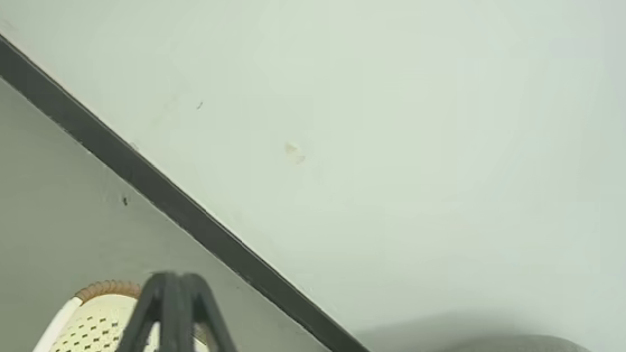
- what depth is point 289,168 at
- 73.5 centimetres
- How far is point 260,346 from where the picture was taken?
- 76.7 centimetres
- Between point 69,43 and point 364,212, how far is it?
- 43.6 centimetres
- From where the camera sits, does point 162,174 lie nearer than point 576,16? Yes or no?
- no
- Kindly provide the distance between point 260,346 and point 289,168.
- 25.7 centimetres
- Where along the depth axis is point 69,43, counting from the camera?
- 66.6 centimetres
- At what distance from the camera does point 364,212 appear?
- 75.9 centimetres
